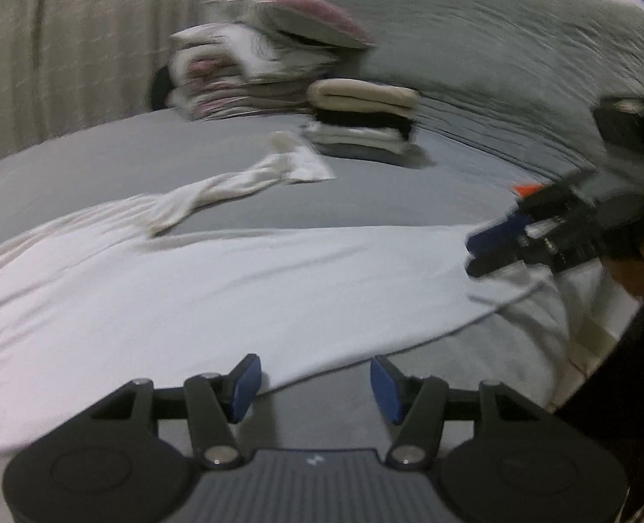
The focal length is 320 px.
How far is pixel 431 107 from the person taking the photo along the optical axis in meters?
0.80

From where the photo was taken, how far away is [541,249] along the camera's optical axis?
178 mm

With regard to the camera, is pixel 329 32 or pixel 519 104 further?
pixel 329 32

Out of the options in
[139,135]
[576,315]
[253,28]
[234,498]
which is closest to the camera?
[234,498]

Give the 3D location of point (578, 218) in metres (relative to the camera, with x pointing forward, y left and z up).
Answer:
(0.160, -0.171, 0.032)

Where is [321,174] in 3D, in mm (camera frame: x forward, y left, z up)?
(441, 0, 123)

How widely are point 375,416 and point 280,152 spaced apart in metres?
0.41

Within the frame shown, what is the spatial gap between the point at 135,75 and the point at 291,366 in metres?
2.54

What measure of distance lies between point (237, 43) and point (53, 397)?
42.92 inches

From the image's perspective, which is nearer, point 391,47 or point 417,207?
point 417,207

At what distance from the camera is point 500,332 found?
0.649ft

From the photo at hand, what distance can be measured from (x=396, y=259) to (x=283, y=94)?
971 millimetres

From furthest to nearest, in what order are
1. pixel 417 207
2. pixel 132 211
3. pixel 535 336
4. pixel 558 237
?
pixel 417 207
pixel 132 211
pixel 535 336
pixel 558 237

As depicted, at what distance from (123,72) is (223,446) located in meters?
2.59

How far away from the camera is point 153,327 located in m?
0.17

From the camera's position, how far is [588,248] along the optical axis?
0.491ft

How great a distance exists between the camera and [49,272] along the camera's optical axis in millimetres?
204

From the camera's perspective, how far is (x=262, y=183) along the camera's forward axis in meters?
0.39

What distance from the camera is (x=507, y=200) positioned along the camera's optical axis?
454 mm

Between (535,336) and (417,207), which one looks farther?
(417,207)

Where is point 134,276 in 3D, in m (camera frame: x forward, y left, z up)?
(0.214, 0.144, -0.009)

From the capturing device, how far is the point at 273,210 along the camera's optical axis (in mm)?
332

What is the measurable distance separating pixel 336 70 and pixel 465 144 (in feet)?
1.90
